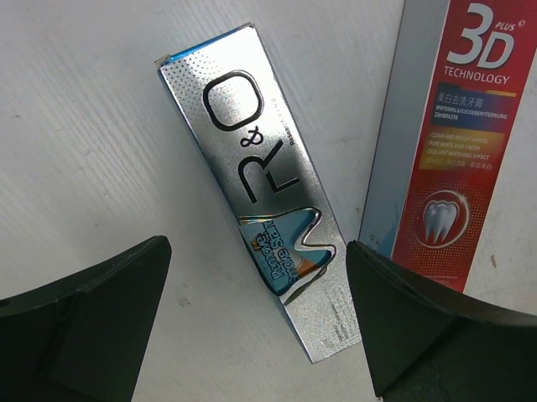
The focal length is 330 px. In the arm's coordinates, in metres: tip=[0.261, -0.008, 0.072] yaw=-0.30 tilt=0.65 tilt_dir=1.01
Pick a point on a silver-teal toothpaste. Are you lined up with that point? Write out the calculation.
Silver-teal toothpaste: at (268, 209)
Spot straight below the gripper: (250, 228)
Offset right in the picture: about 0.010 m
Offset up in the picture: about 0.009 m
Picture right, in the arm's axes = (cos(yaw), sin(yaw)) = (cos(-0.30), sin(-0.30)) = (0.955, -0.296)
Picture up, in the arm's axes = (-sin(yaw), cos(yaw)) = (0.296, 0.955)
Move = offset right * picture right + offset up * picture up = 0.010 * (0.955, -0.296) + 0.009 * (0.296, 0.955) = (0.012, 0.006) m
Target = tip + move = (0.261, -0.008) + (0.012, 0.006) = (0.273, -0.002) m
Distance to move = sqrt(0.012^2 + 0.006^2) = 0.013 m
Lined up (within 0.02 m)? 0.013 < 0.02, so yes
